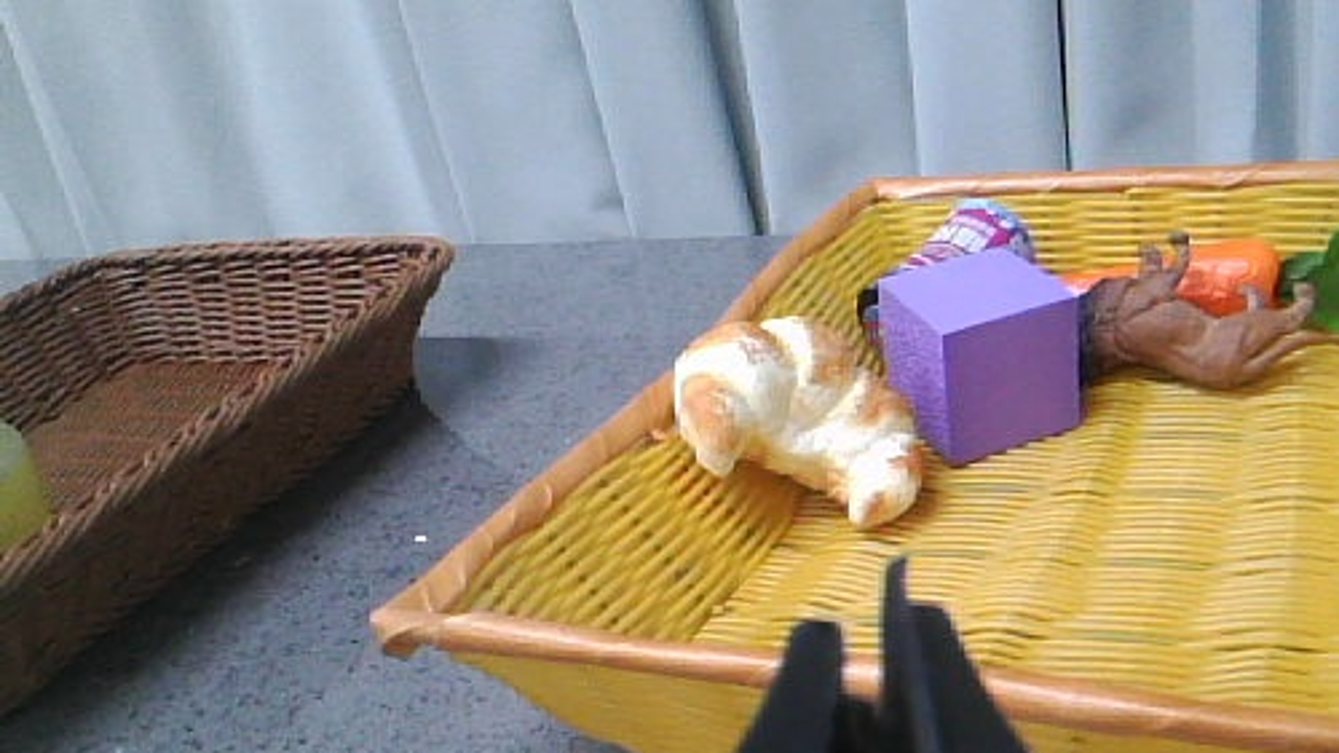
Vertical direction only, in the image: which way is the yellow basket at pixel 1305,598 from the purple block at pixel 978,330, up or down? Down
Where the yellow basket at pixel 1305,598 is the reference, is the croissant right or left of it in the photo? Left
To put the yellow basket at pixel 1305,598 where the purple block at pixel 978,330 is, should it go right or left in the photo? Left
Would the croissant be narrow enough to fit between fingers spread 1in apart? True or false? False
